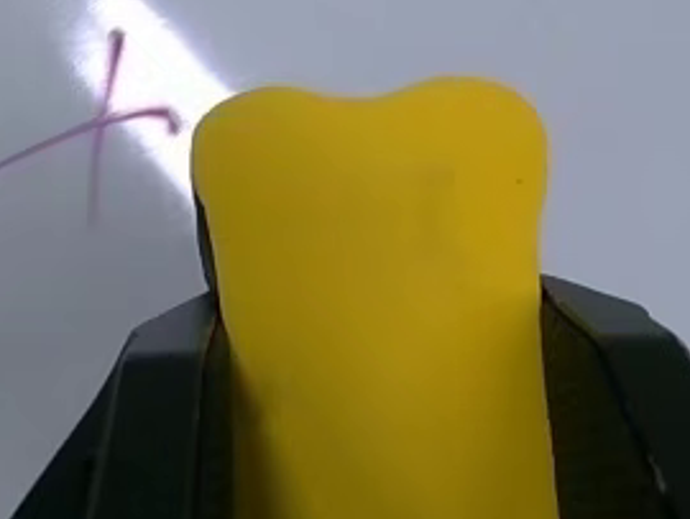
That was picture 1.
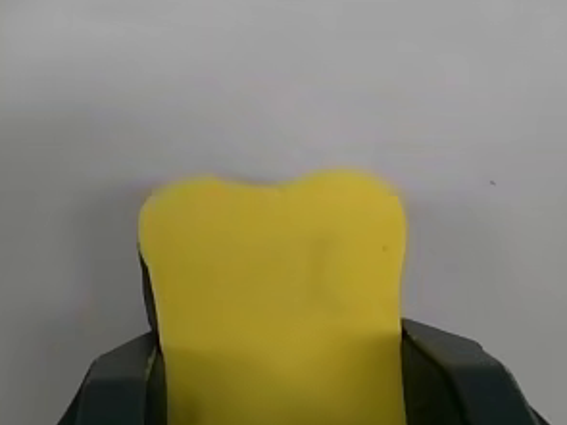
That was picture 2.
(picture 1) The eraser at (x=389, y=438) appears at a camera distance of 89 mm.
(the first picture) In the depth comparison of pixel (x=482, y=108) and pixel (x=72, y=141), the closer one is pixel (x=482, y=108).
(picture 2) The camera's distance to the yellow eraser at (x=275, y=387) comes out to 88 mm.
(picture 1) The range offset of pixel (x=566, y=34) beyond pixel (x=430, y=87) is 61 mm.
